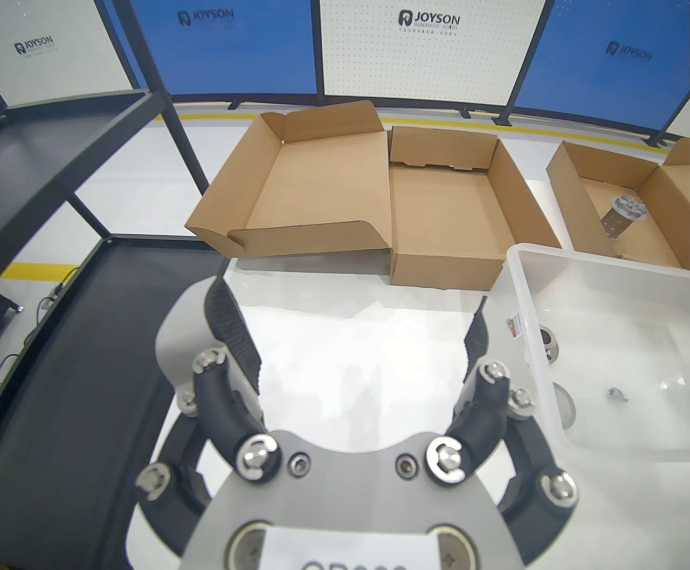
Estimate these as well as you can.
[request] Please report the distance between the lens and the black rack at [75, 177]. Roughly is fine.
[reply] 10 inches
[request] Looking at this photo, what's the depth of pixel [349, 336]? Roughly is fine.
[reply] 12 inches
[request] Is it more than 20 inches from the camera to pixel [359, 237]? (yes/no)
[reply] no
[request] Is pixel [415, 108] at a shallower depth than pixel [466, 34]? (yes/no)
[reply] no
